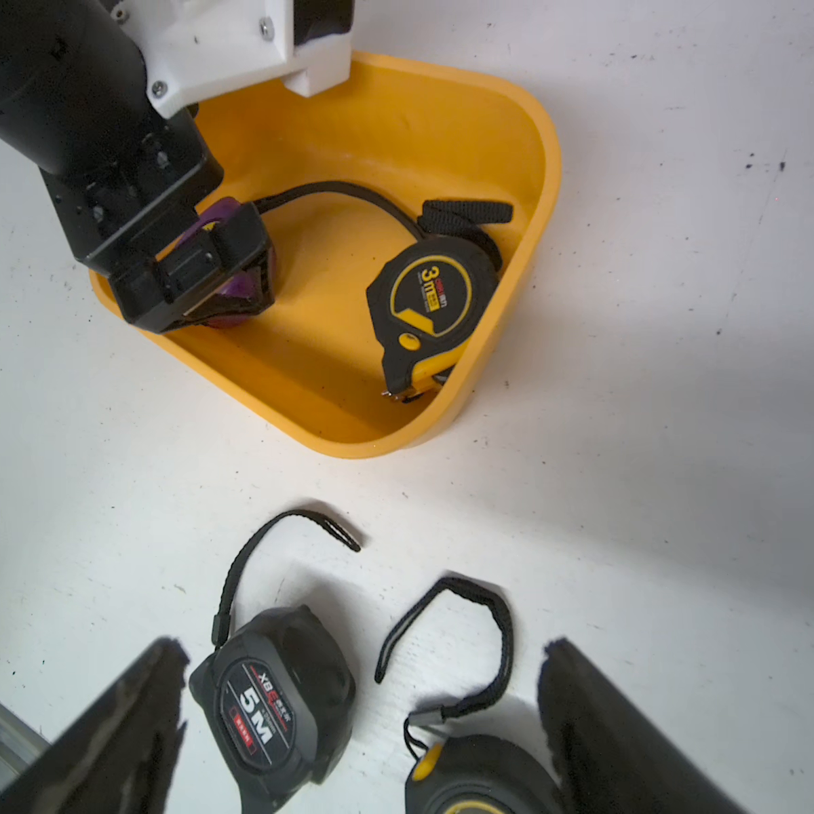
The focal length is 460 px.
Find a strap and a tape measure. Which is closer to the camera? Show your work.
Strap: pixel (318, 518), depth ≈ 24.4 cm
Tape measure: pixel (273, 688), depth ≈ 20.0 cm
Compare the depths: 20.0 < 24.4
Answer: tape measure
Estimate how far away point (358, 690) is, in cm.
22.6
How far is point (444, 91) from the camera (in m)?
0.21
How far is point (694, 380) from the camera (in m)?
0.20
